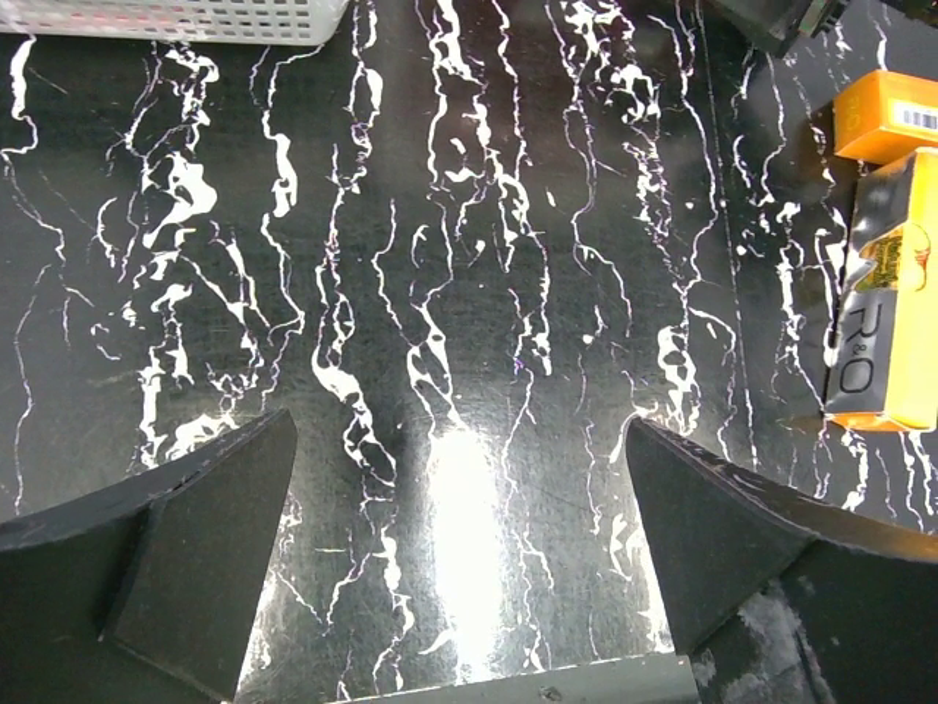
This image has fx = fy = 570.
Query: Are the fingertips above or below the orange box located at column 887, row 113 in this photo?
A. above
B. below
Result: B. below
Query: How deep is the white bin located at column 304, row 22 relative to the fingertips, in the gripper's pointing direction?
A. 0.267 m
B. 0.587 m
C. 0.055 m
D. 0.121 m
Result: A. 0.267 m
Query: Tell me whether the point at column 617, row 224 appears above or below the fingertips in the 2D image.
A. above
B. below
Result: A. above
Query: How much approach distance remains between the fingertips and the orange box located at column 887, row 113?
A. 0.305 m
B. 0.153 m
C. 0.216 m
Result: A. 0.305 m
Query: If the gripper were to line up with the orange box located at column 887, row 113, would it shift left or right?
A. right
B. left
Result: A. right
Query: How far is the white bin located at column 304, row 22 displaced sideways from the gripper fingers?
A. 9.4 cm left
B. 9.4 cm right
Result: A. 9.4 cm left
